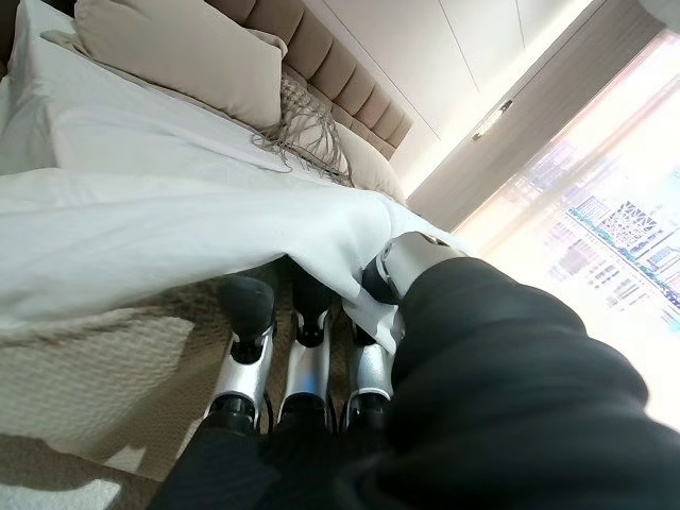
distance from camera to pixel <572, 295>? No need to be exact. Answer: 2.6 m
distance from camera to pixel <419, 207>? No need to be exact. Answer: 3.1 m
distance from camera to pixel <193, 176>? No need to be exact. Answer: 0.6 m
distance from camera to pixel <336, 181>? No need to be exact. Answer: 1.4 m
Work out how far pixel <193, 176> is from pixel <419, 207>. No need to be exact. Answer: 2.7 m
